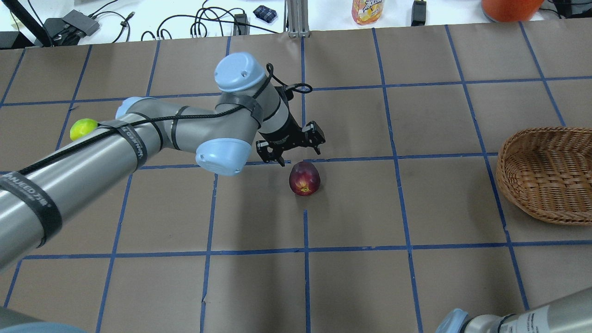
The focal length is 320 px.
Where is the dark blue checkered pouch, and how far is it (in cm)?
(268, 15), 120.8 cm
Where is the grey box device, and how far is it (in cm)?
(88, 25), 122.8 cm
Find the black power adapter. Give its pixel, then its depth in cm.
(244, 29), 117.1 cm
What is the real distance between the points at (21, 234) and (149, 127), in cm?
21.0
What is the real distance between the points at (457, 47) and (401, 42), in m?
0.174
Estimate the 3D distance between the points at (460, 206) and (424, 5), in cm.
79.0
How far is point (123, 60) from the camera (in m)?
1.077
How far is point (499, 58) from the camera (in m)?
0.992
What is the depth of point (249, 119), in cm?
50.7
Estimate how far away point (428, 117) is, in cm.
91.3
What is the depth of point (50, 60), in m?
1.097
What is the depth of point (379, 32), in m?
1.056
